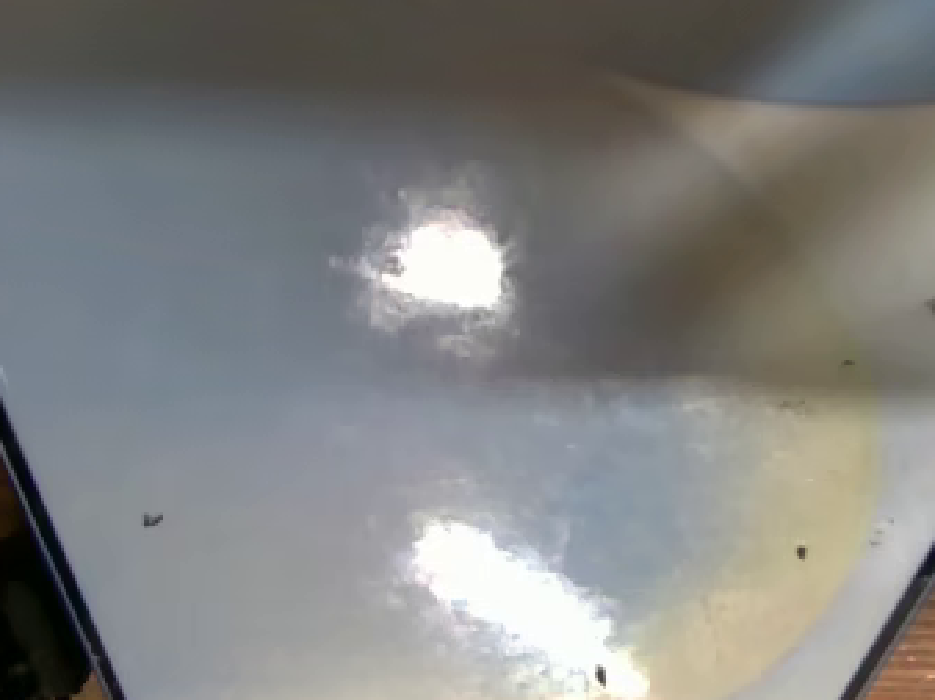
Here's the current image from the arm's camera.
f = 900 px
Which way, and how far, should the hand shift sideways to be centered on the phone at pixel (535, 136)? 0.3 cm to the right
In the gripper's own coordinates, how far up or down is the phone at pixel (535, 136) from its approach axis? 5.4 cm up
